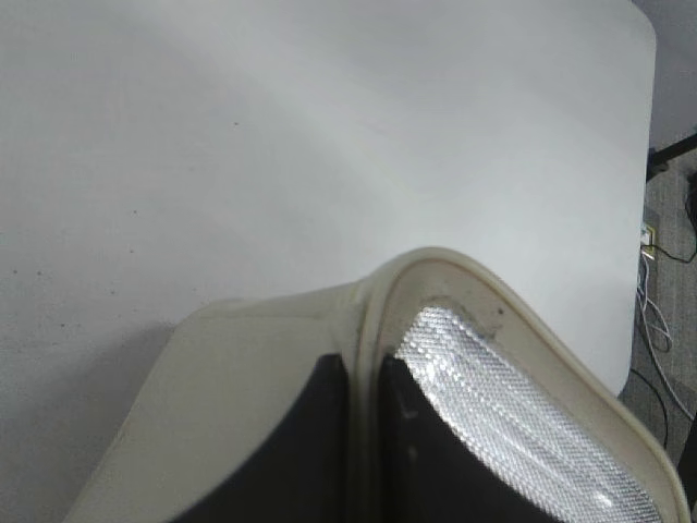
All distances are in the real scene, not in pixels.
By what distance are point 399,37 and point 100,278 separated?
26.1 centimetres

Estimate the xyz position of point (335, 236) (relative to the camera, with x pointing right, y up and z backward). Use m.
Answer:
(-0.007, 0.004, -0.309)

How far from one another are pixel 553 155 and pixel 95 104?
1.083 ft

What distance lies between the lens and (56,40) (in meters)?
0.268

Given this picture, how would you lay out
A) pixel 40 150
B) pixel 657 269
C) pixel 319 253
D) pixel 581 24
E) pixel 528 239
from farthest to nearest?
pixel 657 269
pixel 581 24
pixel 528 239
pixel 319 253
pixel 40 150

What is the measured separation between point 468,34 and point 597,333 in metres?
0.247

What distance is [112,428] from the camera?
9.00 inches

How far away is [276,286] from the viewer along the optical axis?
0.927 feet

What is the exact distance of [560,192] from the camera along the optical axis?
0.418m

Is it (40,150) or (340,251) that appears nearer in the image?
(40,150)

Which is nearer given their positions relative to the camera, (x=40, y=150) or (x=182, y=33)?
(x=40, y=150)

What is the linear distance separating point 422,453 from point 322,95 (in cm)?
28.7

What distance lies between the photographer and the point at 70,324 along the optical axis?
0.233m

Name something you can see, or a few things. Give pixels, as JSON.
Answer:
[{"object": "rim piping", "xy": [367, 329]}]

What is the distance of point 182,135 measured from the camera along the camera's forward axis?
284 millimetres

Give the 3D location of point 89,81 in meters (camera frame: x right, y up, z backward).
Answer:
(-0.129, 0.081, -0.269)

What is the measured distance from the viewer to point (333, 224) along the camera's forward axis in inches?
12.23

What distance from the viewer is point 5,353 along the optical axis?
0.219 meters
